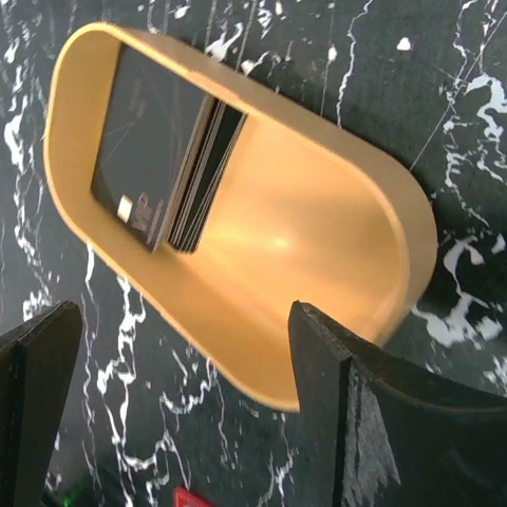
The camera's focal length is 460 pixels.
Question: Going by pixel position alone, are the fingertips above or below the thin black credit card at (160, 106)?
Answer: The fingertips appear below the thin black credit card at (160, 106) in the photo.

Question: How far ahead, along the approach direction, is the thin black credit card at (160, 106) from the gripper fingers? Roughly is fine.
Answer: It's 0.10 meters.

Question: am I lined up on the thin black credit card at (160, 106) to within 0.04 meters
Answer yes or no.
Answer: Yes

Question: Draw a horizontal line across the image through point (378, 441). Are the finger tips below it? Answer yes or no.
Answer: No.

